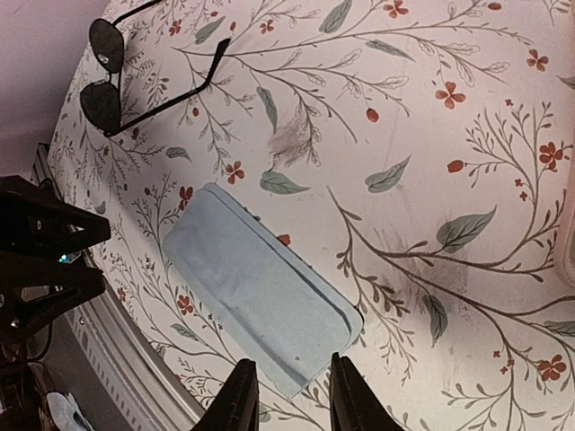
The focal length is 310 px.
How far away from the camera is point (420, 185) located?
0.450 ft

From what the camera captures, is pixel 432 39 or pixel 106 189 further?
pixel 106 189

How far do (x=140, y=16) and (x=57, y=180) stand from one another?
9.87 inches

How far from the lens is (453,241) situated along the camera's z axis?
0.422ft

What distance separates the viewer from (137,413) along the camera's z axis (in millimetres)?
246

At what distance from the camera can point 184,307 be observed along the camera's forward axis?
0.689ft

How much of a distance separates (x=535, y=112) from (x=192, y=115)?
0.710 ft

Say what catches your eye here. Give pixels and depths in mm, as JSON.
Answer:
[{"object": "floral-patterned tablecloth", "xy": [431, 180], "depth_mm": 134}, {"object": "flat pale blue fabric pouch", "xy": [260, 302], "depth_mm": 177}]

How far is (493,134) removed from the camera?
0.119 meters

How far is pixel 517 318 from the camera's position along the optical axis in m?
0.111

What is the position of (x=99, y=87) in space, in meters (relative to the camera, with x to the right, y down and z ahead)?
(-0.177, -0.117, 0.231)

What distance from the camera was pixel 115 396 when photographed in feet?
0.875

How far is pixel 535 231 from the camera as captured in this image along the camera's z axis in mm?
109

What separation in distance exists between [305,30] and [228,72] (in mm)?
61

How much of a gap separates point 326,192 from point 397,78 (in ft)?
0.235

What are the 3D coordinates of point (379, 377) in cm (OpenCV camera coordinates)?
(4.8, 8.7, 14.2)

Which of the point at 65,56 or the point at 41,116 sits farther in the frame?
the point at 41,116

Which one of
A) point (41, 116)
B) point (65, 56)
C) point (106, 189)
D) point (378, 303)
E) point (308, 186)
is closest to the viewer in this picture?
point (378, 303)
